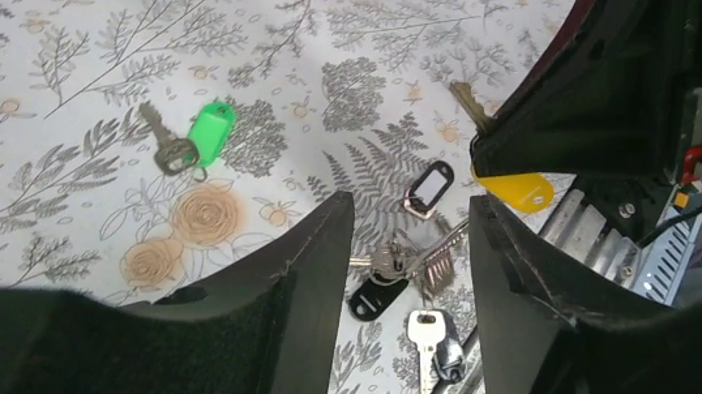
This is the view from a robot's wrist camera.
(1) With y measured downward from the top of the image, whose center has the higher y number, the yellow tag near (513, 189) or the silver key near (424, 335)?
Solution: The silver key
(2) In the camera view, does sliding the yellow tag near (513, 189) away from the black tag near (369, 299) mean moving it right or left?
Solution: Right
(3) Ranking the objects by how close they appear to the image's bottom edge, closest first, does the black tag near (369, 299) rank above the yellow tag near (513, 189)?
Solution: Yes
